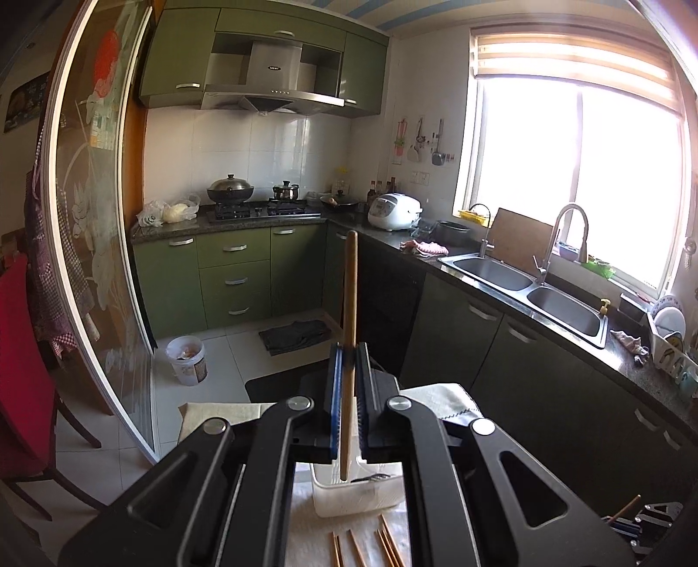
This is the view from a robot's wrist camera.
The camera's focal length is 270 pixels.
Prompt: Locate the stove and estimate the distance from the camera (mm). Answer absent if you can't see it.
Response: 262,210, 1743 millimetres

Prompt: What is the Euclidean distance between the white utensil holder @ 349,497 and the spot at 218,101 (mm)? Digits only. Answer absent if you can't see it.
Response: 2026

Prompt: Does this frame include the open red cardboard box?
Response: Nope.

